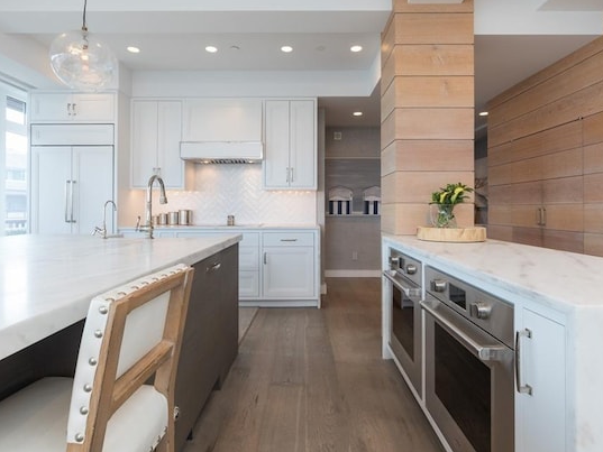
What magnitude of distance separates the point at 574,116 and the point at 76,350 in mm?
3870

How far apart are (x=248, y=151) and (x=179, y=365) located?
10.2 feet

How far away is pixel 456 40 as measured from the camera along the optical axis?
248cm

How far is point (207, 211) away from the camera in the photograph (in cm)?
467

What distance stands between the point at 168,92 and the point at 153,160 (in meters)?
0.83

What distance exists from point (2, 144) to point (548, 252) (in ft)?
17.0

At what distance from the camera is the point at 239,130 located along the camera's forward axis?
422cm

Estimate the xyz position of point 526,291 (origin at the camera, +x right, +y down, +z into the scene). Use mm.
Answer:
(557, 162, 880)

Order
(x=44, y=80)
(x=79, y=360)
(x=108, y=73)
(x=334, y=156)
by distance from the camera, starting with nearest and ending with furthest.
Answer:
(x=79, y=360)
(x=108, y=73)
(x=44, y=80)
(x=334, y=156)

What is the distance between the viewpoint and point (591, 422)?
73 cm

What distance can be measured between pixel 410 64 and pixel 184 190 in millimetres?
3034

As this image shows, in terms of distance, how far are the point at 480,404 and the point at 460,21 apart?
2.48 m

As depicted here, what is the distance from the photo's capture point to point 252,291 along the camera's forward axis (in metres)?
4.02

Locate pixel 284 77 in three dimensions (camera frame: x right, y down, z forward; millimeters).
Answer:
(-198, -1738, 4186)

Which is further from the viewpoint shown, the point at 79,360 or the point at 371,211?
the point at 371,211

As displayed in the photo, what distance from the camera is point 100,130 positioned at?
13.3ft

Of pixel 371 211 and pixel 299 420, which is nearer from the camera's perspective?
pixel 299 420

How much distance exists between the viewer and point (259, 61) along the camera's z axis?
153 inches

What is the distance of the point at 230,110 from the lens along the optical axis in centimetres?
422

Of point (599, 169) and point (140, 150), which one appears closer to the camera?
point (599, 169)

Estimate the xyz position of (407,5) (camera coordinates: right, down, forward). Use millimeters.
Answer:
(742, -1554, 2500)

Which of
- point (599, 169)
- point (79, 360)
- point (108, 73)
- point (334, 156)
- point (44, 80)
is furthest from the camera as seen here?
point (334, 156)

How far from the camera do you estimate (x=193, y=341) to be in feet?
5.17
